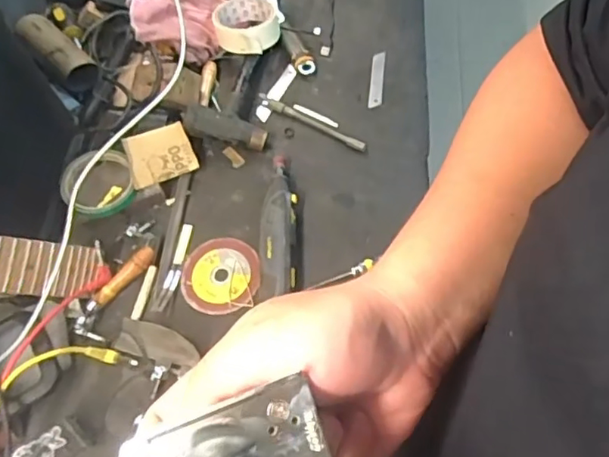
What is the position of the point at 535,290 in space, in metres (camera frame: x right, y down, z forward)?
(0.101, 0.027, 0.242)

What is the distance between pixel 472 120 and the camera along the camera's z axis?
1.153 feet

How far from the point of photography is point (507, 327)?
0.894ft

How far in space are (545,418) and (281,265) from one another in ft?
1.515

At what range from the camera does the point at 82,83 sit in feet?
2.627

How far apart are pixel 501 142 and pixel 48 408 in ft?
1.899

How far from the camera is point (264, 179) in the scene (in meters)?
0.770

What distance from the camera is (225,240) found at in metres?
0.732

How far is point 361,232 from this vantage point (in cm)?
71.9

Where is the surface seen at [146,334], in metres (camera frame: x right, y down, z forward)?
(-0.171, 0.114, 0.677)

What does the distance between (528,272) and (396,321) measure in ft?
0.218

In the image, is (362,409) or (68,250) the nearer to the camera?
(362,409)

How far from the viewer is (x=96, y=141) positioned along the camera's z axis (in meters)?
0.764

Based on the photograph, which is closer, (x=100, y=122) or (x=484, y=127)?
(x=484, y=127)

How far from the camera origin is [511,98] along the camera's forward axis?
0.344 m

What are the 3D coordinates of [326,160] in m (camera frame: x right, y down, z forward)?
(0.031, -0.093, 0.766)

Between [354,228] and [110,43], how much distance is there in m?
0.475

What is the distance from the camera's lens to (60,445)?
64.6 cm

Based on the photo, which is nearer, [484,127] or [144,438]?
[144,438]

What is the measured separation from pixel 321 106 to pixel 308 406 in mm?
601

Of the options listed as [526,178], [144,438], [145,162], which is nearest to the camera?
[144,438]

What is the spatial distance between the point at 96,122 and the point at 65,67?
80 mm

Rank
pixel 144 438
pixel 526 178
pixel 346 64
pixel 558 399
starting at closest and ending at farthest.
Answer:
pixel 558 399, pixel 144 438, pixel 526 178, pixel 346 64
